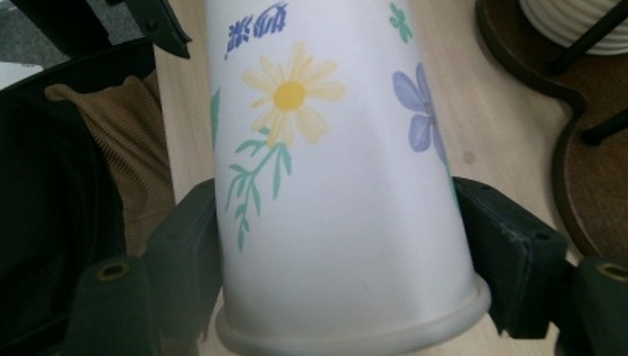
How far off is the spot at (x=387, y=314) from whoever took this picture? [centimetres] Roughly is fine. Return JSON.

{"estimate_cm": 5}

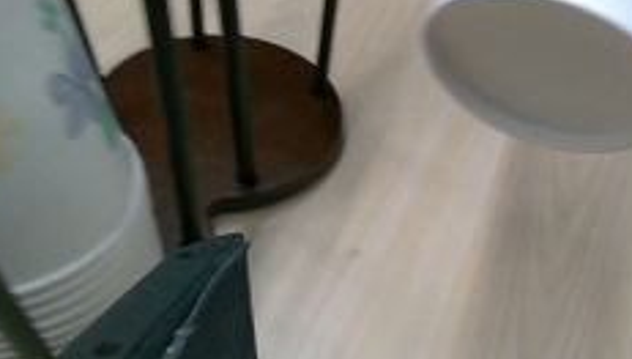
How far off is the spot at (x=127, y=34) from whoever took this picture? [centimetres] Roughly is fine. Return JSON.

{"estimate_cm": 33}

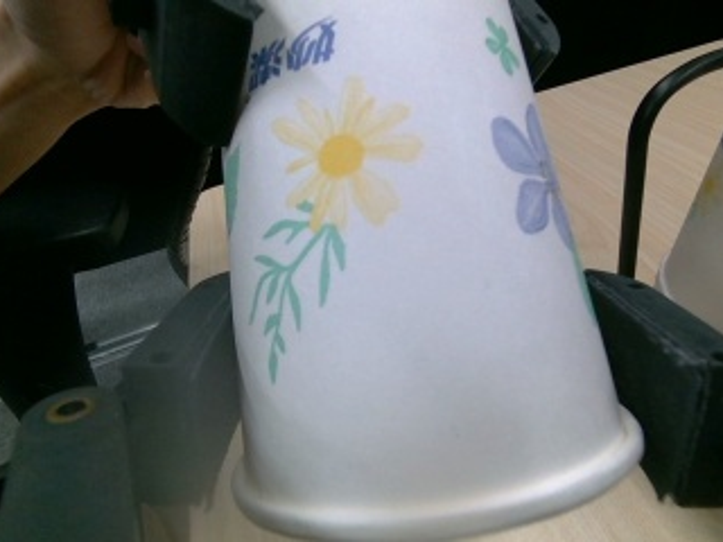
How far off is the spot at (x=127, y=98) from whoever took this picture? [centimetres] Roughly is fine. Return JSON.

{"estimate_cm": 21}

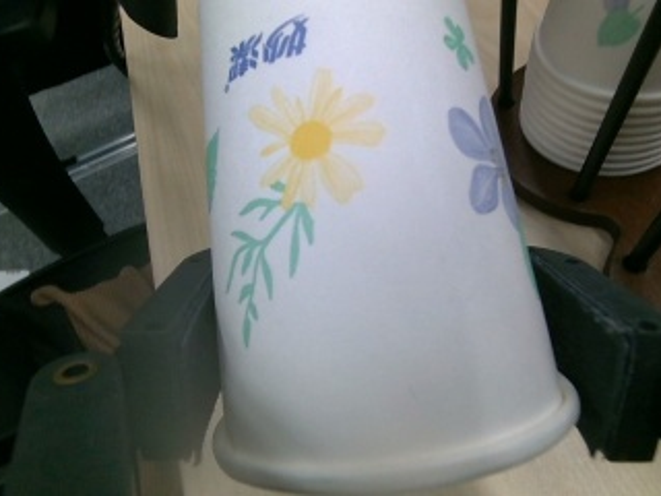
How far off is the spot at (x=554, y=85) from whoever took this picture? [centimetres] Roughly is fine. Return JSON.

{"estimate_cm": 18}

